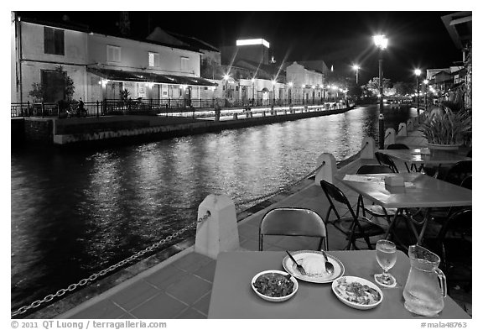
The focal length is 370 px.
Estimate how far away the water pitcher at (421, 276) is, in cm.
180.8
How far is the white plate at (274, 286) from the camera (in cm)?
190.4
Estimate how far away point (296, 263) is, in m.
2.195
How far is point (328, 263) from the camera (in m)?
2.209
